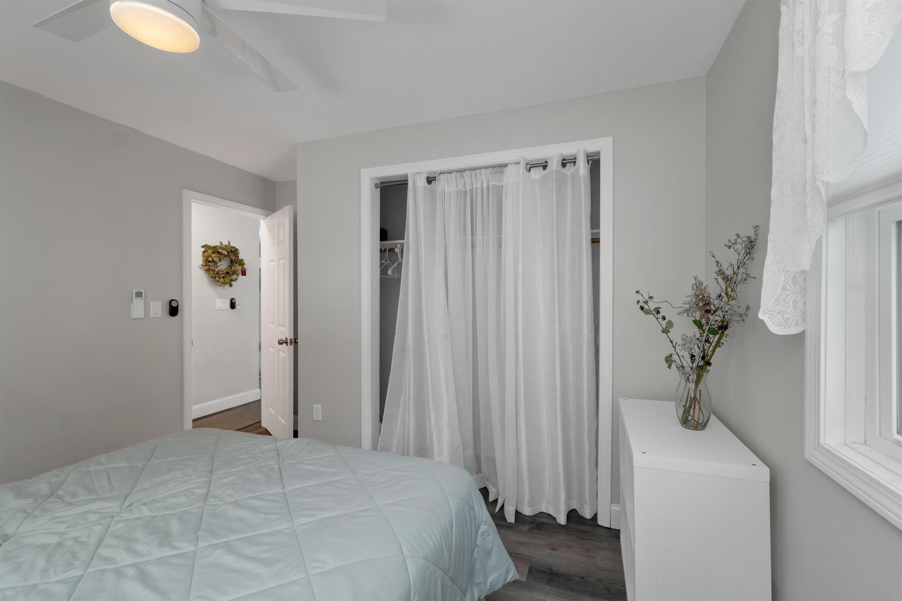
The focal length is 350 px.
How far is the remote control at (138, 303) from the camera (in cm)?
244.5
